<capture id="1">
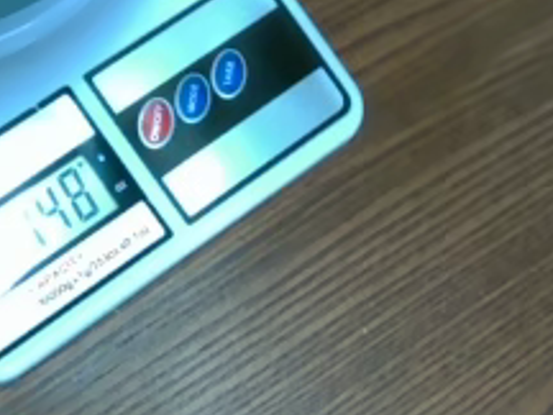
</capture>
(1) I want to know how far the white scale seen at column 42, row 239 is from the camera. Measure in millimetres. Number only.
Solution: 237
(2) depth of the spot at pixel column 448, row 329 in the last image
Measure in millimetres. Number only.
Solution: 279
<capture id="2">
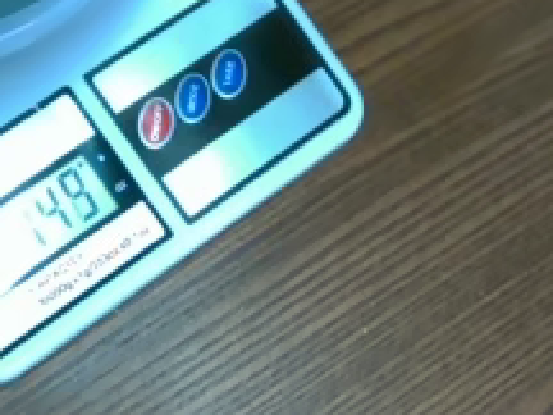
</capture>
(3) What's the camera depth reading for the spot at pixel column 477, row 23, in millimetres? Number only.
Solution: 312
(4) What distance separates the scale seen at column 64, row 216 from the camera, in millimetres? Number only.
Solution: 240
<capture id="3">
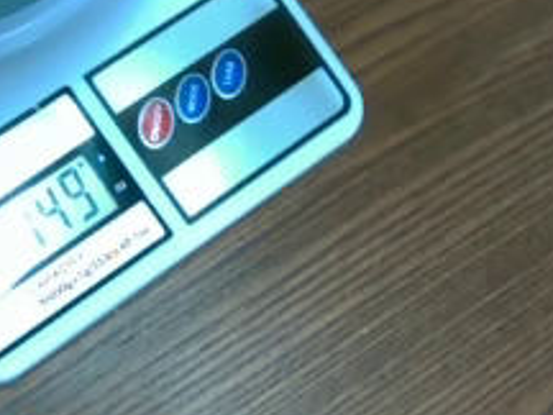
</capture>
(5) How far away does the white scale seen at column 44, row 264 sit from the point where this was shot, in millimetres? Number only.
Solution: 235
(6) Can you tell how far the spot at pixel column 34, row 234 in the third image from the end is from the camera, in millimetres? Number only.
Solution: 236
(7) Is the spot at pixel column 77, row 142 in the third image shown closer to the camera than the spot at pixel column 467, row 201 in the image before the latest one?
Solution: yes
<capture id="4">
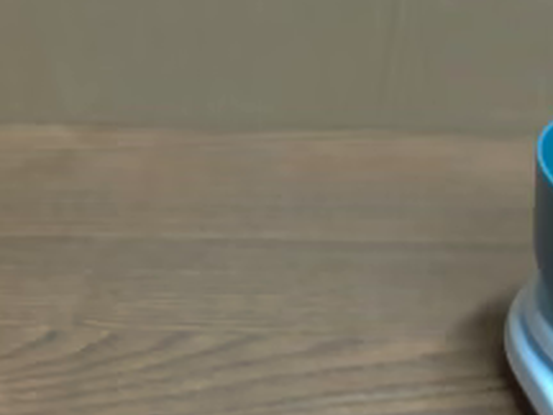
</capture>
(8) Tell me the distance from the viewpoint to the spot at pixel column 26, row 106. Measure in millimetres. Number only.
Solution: 587
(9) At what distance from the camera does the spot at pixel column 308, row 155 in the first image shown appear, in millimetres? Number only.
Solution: 268
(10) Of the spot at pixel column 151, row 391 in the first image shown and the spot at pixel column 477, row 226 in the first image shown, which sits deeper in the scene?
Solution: spot at pixel column 477, row 226 in the first image shown
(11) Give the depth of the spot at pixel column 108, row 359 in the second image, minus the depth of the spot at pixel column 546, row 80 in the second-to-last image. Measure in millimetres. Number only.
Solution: -64
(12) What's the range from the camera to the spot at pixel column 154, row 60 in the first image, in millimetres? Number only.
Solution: 256
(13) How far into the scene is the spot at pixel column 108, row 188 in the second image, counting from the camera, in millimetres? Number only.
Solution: 245
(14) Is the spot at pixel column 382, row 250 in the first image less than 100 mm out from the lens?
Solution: no
